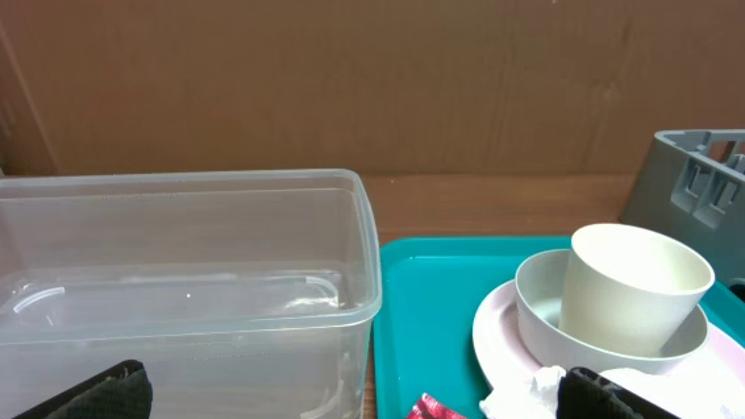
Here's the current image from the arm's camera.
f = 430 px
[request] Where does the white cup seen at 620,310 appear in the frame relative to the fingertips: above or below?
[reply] The white cup seen at 620,310 appears above the fingertips in the frame.
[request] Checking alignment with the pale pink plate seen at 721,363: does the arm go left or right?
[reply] In this image, the pale pink plate seen at 721,363 sits on the gripper's right.
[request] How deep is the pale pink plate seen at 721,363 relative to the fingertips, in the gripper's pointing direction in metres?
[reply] Along the gripper's pointing direction, the pale pink plate seen at 721,363 lies ahead of the fingertips by 0.152 m.
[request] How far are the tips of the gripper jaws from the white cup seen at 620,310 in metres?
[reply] The white cup seen at 620,310 sits 0.219 m from the gripper's fingertips.
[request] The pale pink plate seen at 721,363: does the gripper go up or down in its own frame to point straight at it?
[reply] To aim directly at the pale pink plate seen at 721,363, the end effector must shift, in its own frame, down.
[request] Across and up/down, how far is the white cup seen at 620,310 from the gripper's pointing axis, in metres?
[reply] In gripper coordinates, pointing the fingers straight at the white cup seen at 620,310 calls for a shift of 0.155 m right and 0.078 m down.
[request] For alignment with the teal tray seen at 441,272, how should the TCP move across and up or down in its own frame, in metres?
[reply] In the gripper's own frame, pointing the fingers straight at the teal tray seen at 441,272 calls for a shift of 0.081 m right and 0.140 m down.
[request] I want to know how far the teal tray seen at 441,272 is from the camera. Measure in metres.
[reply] From the look of it, the teal tray seen at 441,272 is 0.408 m from the camera.
